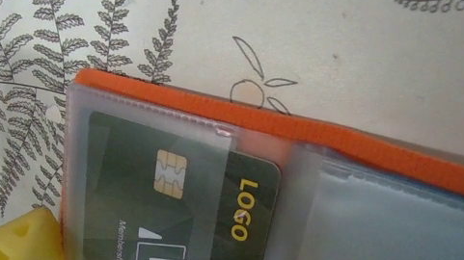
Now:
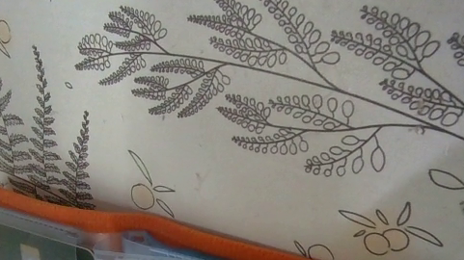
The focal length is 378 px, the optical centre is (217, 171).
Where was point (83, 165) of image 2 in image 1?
[163, 66]
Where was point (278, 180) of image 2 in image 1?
[462, 47]
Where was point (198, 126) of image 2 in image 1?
out of view
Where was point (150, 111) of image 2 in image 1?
out of view
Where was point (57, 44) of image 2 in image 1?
out of view
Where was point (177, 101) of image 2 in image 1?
out of view
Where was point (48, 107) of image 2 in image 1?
out of view
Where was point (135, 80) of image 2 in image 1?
out of view
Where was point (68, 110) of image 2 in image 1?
out of view
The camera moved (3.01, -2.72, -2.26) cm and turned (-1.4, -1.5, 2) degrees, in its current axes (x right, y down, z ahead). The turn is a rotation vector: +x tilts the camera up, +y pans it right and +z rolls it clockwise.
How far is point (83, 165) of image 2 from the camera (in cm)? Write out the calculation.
Match in image 1: (163, 66)
Lens distortion: small
Without the rotation = (163, 66) rotated by (1.4, 1.5, -2) degrees = (169, 58)
Shift in y = 58 − 165 = -107 px
Pixels from centre = 58 − 171 = -113 px
Depth = (focal length × move down − pixels from centre × move ahead) ÷ shift = (378 × (-2.72) − (-113) × (-2.26)) ÷ (-107) = (-1028.16 − 255.38) ÷ (-107) = -1283.54 ÷ (-107) = 12.0 cm
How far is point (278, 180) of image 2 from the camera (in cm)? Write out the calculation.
Match in image 1: (462, 47)
Lens distortion: small
Without the rotation = (462, 47) rotated by (1.4, 1.5, -2) degrees = (474, 25)
Shift in x = 474 − 278 = 196 px
Pixels from centre = 474 − 217 = 257 px
Depth = (focal length × move right − pixels from centre × move ahead) ÷ shift = (378 × 3.01 − 257 × (-2.26)) ÷ 196 = (1137.78 − (-580.82)) ÷ 196 = 1718.6 ÷ 196 = 8.8 cm
